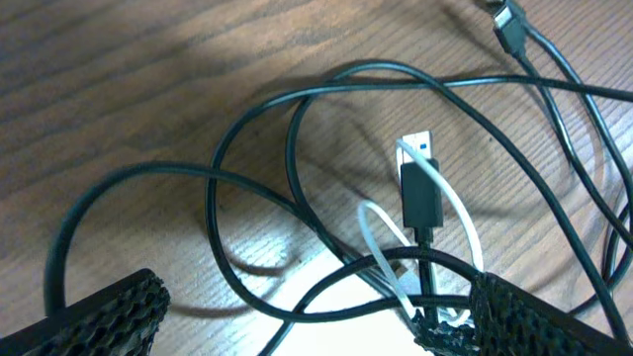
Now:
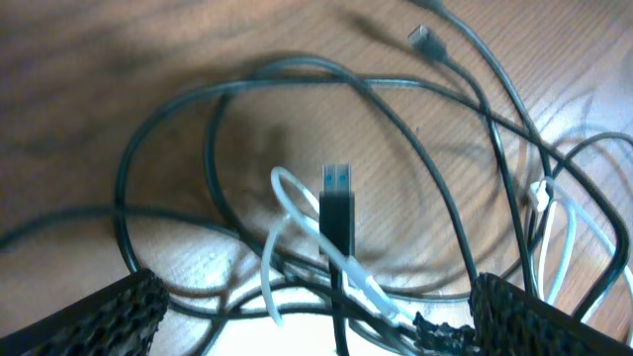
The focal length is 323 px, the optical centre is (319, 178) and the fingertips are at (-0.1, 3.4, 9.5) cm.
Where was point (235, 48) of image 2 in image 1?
[317, 55]
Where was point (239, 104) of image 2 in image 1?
[320, 106]
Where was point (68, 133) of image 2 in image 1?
[163, 132]
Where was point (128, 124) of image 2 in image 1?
[215, 124]
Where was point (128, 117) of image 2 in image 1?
[215, 119]
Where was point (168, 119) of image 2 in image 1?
[252, 120]
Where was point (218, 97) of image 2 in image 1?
[299, 100]
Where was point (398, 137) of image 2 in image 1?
[476, 140]
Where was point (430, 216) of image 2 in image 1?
[499, 230]
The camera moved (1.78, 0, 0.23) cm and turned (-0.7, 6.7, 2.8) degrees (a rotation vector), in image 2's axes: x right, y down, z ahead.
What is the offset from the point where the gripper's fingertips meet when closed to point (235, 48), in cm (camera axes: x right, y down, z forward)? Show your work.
Same point in image 1: (317, 55)
Lens distortion: small
With the camera's turn undone = (317, 55) rotated by (0.7, -6.7, -2.8) degrees = (273, 51)
Shift in x = 273 - 235 = 38 px
Pixels from centre = 273 - 319 = -46 px
Depth = (focal length * move right - pixels from centre * move ahead) / shift = (323 * 1.78 - (-46) * 0.23) / 38 = (574.94 - (-10.58)) / 38 = 585.52 / 38 = 15.4 cm
Right of the camera = (x - centre x) * depth / focal length = (235 - 319) * 15.4 / 323 = -4.0 cm
Down from the camera = (y - centre y) * depth / focal length = (48 - 178) * 15.4 / 323 = -6.2 cm
Offset = (right, down, depth) - fingertips = (-4.0, -6.2, 15.4) - (-0.1, 3.4, 9.5) = (-3.9, -9.6, 5.9) cm
Between the fingers? no
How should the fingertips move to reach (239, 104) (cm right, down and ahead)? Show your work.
Same point in image 1: (320, 106)
Lens distortion: small
With the camera's turn undone = (320, 106) rotated by (0.7, -6.7, -2.8) degrees = (278, 102)
Shift in x = 278 - 239 = 39 px
Pixels from centre = 278 - 319 = -41 px
Depth = (focal length * move right - pixels from centre * move ahead) / shift = (323 * 1.78 - (-41) * 0.23) / 39 = (574.94 - (-9.43)) / 39 = 584.37 / 39 = 15.0 cm
Right of the camera = (x - centre x) * depth / focal length = (239 - 319) * 15.0 / 323 = -3.7 cm
Down from the camera = (y - centre y) * depth / focal length = (104 - 178) * 15.0 / 323 = -3.4 cm
Offset = (right, down, depth) - fingertips = (-3.7, -3.4, 15.0) - (-0.1, 3.4, 9.5) = (-3.6, -6.8, 5.5) cm
Between the fingers? no
